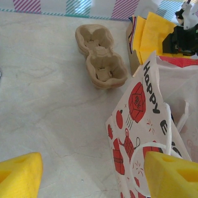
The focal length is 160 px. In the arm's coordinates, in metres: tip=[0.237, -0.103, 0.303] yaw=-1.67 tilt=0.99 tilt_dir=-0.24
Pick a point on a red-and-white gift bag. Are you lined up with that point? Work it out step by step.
Red-and-white gift bag: pixel (139, 103)
Where the gripper would land if lowered vertically: (64, 183)
Error right in the image ≈ 0.088 m
Error up in the image ≈ 0.095 m
Image right, in the arm's axes = (cos(yaw), sin(yaw)) = (cos(-1.67), sin(-1.67)) = (-0.099, -0.995)
Image up, in the arm's axes = (-sin(yaw), cos(yaw)) = (0.995, -0.099)
Move = error right * image right + error up * image up = 0.088 * (-0.099, -0.995) + 0.095 * (0.995, -0.099) = (0.086, -0.097) m
Target = tip + move = (0.237, -0.103) + (0.086, -0.097) = (0.323, -0.200) m
Distance to move = sqrt(0.086^2 + (-0.097)^2) = 0.130 m
Lined up (within 0.02 m)? 0.130 >= 0.02, so no
